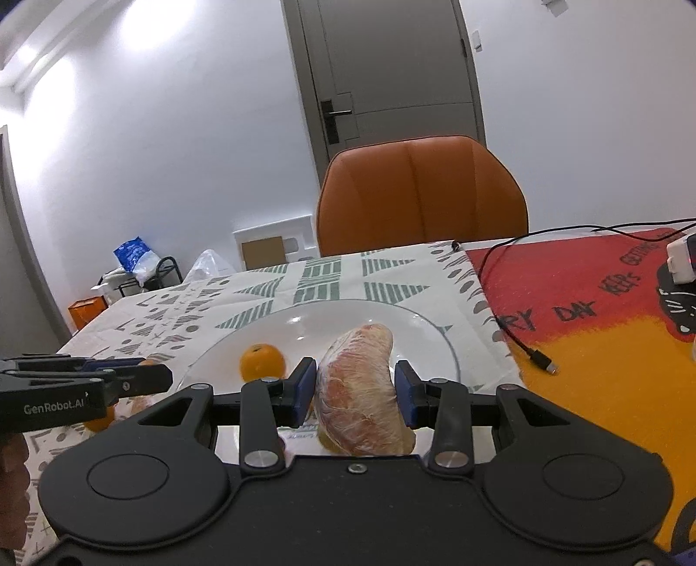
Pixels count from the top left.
Query: What distance is the plastic-wrapped pomelo wedge at x=359, y=388 from the camera at? Answer in a sentence.
Result: In camera coordinates, the plastic-wrapped pomelo wedge at x=359, y=388 has a depth of 4.5 inches.
Query: So how far away from us is the surface at x=426, y=261 in this picture? Answer in a sentence.
Result: The surface at x=426, y=261 lies at roughly 16.8 inches from the camera.
Query: Out of the surface at x=413, y=243 and the orange at x=261, y=362, which is closer in? Answer in a sentence.
Result: For the surface at x=413, y=243 versus the orange at x=261, y=362, closer to the camera is the orange at x=261, y=362.
Query: Where along the depth axis is the plate at x=426, y=331, counting from the camera? Answer in a sentence.
Result: The z-distance from the camera to the plate at x=426, y=331 is 9.2 inches.
